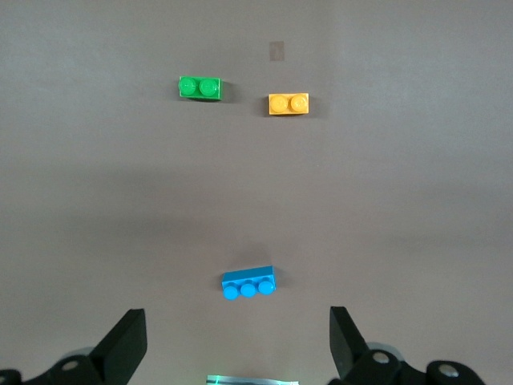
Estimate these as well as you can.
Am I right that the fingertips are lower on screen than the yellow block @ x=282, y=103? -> yes
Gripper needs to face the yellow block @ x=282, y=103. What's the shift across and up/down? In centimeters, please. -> right 4.6; up 17.5
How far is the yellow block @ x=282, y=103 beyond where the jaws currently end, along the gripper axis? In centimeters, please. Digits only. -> 32.9
